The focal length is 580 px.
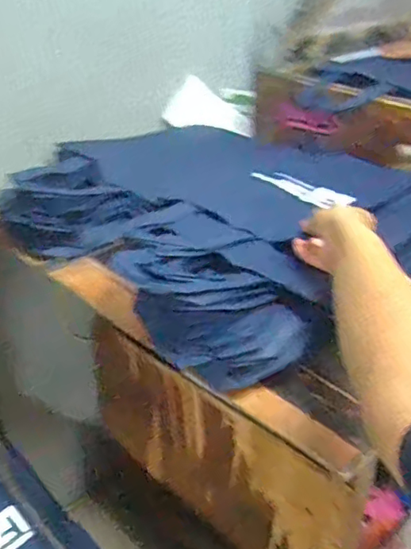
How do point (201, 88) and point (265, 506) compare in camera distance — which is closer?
point (265, 506)

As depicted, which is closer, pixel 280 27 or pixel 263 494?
pixel 263 494

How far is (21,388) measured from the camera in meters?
1.233

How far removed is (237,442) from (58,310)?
0.477 metres

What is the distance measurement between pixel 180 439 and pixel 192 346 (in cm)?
53.1

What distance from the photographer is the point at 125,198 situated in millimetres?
811

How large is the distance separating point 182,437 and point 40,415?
371 mm

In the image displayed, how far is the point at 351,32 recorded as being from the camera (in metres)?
1.230

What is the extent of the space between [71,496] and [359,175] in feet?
2.942

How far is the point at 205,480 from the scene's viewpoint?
3.413ft

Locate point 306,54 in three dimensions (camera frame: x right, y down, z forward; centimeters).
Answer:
(20.9, -45.5, 119.8)

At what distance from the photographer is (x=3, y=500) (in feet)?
2.559

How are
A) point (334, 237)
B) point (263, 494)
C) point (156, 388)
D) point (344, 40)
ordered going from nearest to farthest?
point (334, 237) < point (263, 494) < point (156, 388) < point (344, 40)

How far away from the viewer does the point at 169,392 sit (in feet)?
3.371

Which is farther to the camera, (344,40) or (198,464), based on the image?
(344,40)

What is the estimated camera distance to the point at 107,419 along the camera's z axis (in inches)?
48.34

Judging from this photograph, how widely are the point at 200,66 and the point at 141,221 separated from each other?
47.9 cm

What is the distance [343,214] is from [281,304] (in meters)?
0.110

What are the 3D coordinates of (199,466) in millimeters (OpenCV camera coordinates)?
(-11, 347, 1043)

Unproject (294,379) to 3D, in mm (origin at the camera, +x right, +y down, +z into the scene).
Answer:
(92, 108, 597)

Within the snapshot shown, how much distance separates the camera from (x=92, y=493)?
49.24 inches

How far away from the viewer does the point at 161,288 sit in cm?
59.1

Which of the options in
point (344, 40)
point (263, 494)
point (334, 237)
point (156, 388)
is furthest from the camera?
point (344, 40)
